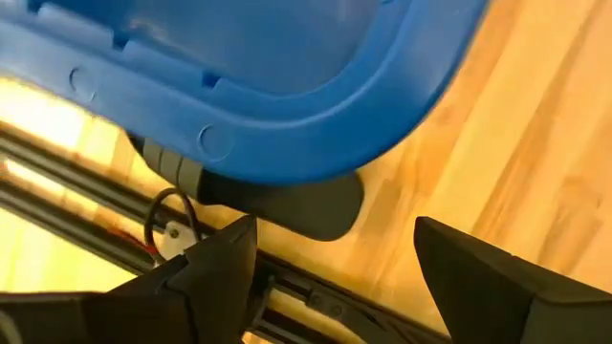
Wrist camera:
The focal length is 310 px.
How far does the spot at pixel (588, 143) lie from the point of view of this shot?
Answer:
259 mm
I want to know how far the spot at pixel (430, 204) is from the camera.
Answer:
282 mm
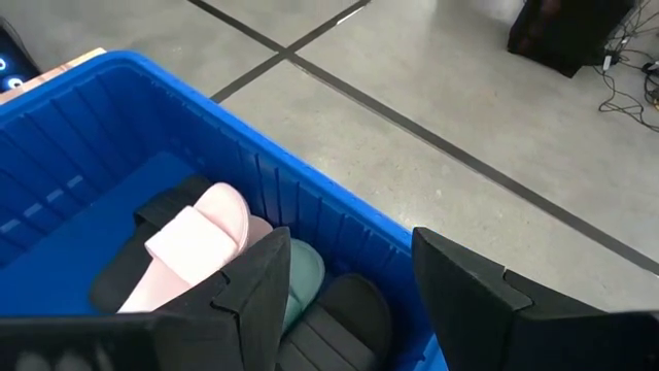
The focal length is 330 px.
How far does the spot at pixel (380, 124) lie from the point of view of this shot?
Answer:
1857 mm
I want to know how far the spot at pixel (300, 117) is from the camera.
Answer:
1844 mm
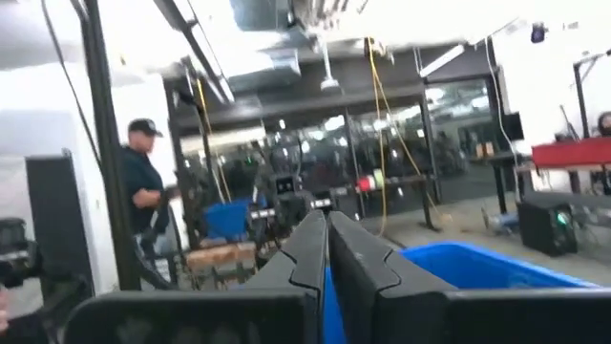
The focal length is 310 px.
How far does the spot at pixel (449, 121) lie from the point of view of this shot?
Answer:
4989 mm
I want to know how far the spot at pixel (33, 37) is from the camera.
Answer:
3201 mm
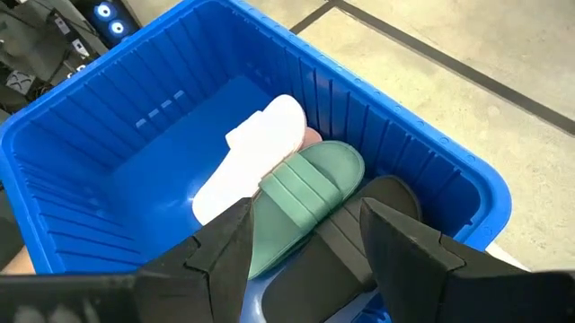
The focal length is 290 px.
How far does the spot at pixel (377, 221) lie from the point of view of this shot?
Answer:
91 mm
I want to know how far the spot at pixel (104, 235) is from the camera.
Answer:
465 mm
